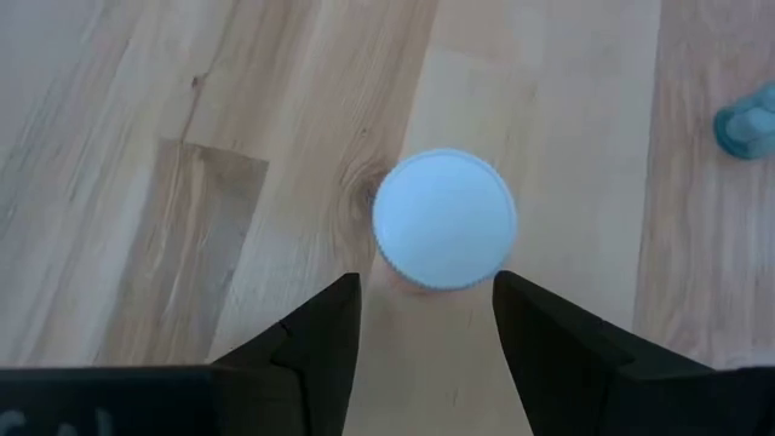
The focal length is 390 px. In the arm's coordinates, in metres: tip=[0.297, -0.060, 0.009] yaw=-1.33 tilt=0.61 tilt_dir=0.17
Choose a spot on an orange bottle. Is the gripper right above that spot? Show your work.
Orange bottle: pixel (445, 221)
Where the gripper would land: (427, 291)
Error right in the image ≈ -0.002 m
Error up in the image ≈ 0.008 m
Image right, in the arm's axes = (cos(yaw), sin(yaw)) = (cos(-1.33), sin(-1.33)) = (0.238, -0.971)
Image up, in the arm's axes = (-sin(yaw), cos(yaw)) = (0.971, 0.238)
Move = error right × image right + error up × image up = -0.002 × (0.238, -0.971) + 0.008 × (0.971, 0.238) = (0.007, 0.004) m
Goal = tip + move = (0.297, -0.060) + (0.007, 0.004) = (0.304, -0.056) m
Length of the move = √(0.007² + 0.004²) = 0.008 m
Lined up (within 0.02 m)? 0.008 < 0.02, so yes
